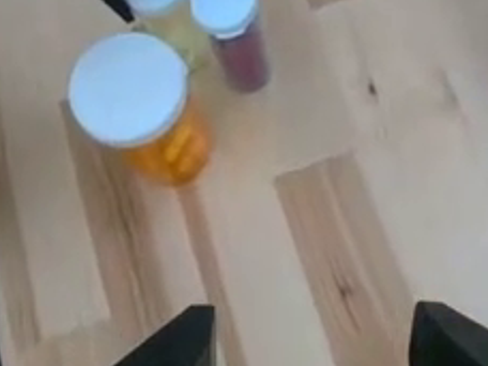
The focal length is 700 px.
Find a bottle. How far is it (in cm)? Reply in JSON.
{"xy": [225, 5], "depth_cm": 27.0}
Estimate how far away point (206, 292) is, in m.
0.30
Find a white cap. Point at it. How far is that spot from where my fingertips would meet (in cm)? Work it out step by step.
Where the fingertips would meet: pixel (321, 330), depth: about 10.9 cm
White cap: pixel (129, 75), depth: about 26.2 cm
Forward = object depth - fingertip depth = 26.2 - 10.9 = 15.3 cm
Right of the fingertips: about -5.8 cm
Down from the fingertips: about -7.0 cm
Straight-line distance = sqrt(forward^2 + right^2 + down^2) = sqrt(15.3^2 + (-5.8)^2 + (-7.0)^2) = 17.8 cm
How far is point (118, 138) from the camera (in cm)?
25.6
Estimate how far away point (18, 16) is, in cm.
35.7
